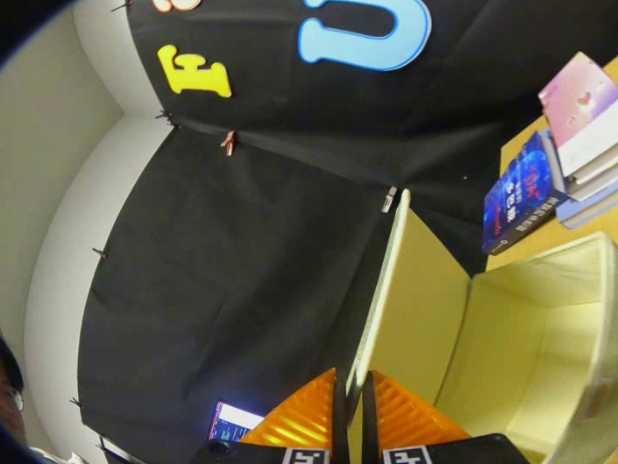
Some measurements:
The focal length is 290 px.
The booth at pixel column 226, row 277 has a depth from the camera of 101.7 cm.
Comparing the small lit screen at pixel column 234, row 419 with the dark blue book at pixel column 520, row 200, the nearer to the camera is the dark blue book.
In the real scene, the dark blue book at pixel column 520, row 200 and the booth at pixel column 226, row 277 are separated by 94.5 cm, point to point.
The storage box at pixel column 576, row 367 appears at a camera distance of 18.6 cm.
